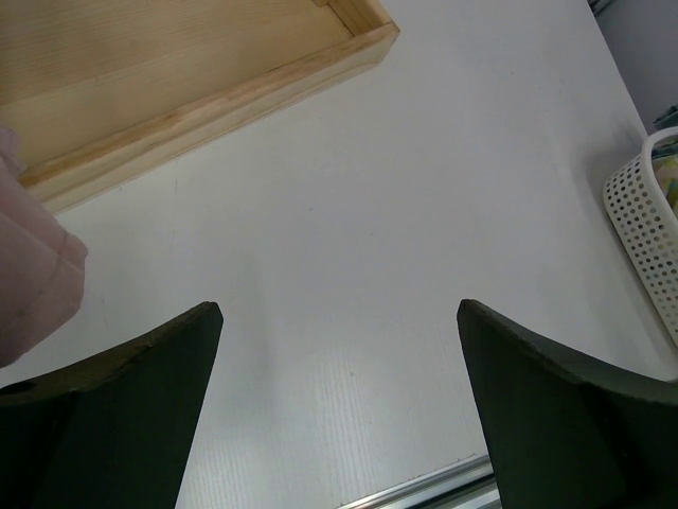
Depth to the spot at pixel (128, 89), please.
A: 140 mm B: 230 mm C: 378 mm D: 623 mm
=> C
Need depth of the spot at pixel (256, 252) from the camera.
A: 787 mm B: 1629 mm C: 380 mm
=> C
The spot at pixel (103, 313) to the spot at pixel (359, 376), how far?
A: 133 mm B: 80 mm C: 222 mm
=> C
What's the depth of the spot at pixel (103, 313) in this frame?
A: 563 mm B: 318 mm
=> B
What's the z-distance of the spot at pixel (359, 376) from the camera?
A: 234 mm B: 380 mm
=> B
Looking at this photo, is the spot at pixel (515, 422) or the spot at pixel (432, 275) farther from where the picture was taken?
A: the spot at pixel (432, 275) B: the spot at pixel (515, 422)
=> A
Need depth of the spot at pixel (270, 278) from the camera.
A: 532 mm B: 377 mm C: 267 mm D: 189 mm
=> B
